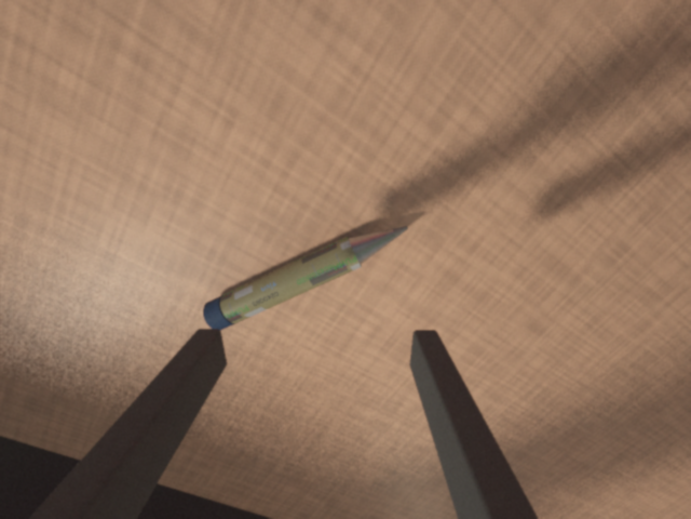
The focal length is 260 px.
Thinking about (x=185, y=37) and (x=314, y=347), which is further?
(x=314, y=347)

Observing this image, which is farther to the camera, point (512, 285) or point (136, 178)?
point (512, 285)

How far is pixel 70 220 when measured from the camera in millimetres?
138

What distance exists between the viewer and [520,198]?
14.5 cm

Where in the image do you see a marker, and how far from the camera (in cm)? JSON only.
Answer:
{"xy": [296, 278], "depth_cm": 13.6}

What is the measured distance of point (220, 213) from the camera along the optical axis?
0.461 ft

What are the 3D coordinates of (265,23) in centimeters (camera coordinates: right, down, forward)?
(-3.5, -10.3, 11.3)

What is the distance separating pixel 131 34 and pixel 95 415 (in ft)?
0.78

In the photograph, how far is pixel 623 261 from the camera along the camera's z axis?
161 mm

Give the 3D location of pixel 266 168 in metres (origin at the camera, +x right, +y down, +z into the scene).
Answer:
(-0.041, -0.047, 0.134)

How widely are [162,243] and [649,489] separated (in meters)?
0.46

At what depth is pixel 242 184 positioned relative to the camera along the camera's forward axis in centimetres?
13.6

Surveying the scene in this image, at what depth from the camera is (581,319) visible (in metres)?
0.17

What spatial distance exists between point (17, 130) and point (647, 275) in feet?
1.17

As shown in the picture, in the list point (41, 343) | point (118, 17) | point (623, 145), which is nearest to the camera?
point (118, 17)

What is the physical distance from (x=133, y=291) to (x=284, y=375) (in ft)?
0.35

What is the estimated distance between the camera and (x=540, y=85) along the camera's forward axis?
0.13m

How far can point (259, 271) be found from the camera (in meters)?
0.15
